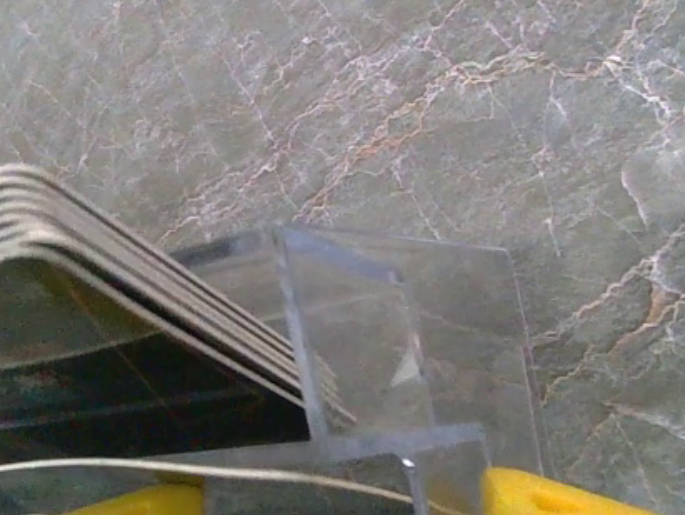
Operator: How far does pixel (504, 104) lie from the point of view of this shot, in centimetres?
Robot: 15.1
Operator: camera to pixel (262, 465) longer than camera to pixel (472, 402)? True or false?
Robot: false
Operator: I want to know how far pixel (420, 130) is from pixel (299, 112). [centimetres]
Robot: 3.5
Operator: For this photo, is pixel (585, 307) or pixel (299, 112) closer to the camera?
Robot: pixel (585, 307)
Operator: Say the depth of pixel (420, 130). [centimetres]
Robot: 16.0
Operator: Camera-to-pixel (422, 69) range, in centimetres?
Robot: 15.9
